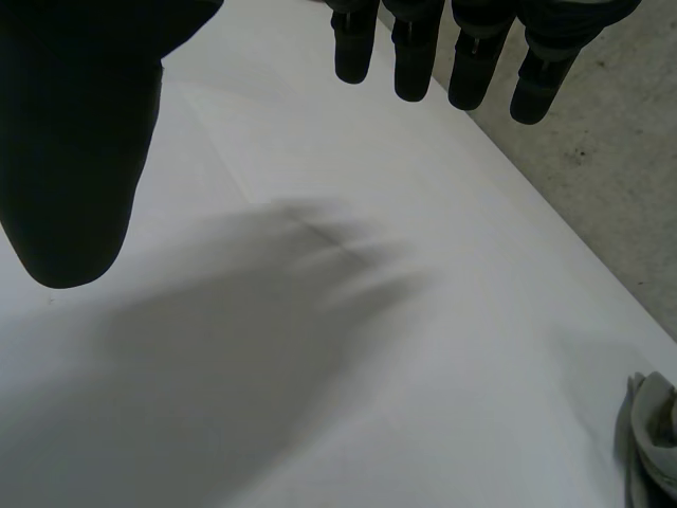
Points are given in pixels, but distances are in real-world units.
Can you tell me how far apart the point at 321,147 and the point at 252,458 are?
21.9 centimetres

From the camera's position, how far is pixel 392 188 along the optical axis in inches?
12.92

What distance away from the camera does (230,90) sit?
0.282 meters

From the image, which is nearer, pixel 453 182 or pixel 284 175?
pixel 284 175

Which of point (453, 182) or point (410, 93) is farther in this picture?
point (453, 182)

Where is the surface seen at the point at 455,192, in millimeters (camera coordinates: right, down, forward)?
(117, -57, 404)

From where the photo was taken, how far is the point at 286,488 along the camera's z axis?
0.140m

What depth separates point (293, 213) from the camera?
23.7 cm

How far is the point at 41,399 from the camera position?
0.117 meters

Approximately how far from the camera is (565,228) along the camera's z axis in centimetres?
59.0

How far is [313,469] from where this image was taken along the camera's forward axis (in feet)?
0.490

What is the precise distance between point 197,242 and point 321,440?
97mm

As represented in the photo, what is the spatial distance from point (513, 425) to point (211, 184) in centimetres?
20.9

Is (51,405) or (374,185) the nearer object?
(51,405)

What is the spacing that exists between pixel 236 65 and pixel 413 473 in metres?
0.290

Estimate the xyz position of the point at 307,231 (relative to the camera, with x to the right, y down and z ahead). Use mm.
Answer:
(-15, -11, 233)

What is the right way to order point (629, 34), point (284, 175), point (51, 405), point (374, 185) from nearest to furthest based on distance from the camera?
point (51, 405), point (284, 175), point (374, 185), point (629, 34)

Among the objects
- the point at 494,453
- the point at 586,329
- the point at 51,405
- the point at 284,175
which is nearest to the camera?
the point at 51,405

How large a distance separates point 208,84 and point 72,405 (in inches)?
8.53

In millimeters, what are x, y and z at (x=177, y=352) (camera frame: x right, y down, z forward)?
(-56, 36, 148)

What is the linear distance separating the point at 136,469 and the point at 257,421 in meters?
0.042

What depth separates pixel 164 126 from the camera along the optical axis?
0.726 ft

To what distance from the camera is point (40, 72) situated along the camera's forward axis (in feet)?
0.198
